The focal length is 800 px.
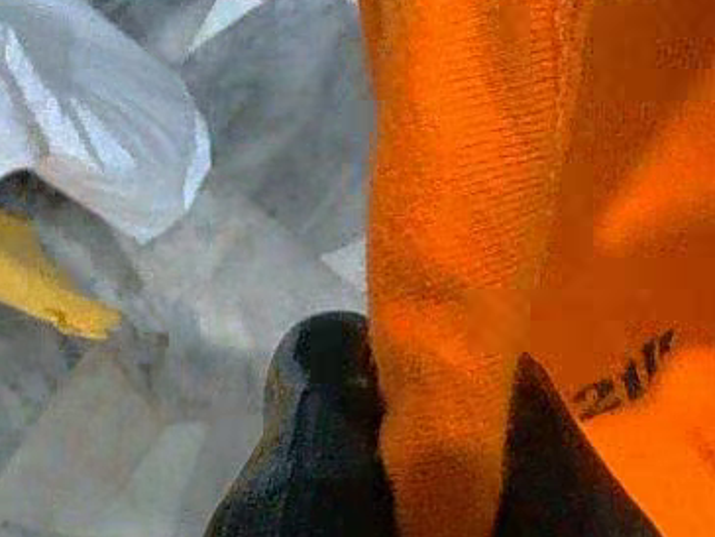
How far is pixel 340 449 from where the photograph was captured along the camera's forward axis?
6.2 cm

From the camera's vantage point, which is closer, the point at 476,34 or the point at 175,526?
the point at 476,34

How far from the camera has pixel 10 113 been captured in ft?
2.81

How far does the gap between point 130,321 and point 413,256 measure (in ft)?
3.65

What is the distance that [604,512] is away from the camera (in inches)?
2.37

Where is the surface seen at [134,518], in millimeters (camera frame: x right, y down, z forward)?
(-289, 323, 1007)

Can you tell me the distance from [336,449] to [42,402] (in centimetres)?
120.4

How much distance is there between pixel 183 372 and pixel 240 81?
43.2 cm

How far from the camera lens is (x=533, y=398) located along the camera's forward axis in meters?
0.07

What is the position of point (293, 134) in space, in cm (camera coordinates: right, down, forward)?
(-8.7, -18.0, 109.3)

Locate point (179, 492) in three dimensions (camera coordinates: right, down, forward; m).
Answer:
(-0.225, 0.283, 0.986)

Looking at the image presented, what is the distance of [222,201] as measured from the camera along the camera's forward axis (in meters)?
1.11

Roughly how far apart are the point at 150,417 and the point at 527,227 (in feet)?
3.44

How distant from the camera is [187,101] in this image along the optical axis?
1.07 m

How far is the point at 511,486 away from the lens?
0.06 m

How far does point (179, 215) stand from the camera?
1141 mm

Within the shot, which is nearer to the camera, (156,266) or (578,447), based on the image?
(578,447)

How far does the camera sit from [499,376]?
0.06 meters

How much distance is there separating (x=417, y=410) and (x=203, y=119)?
3.841 ft

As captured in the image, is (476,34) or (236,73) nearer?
(476,34)
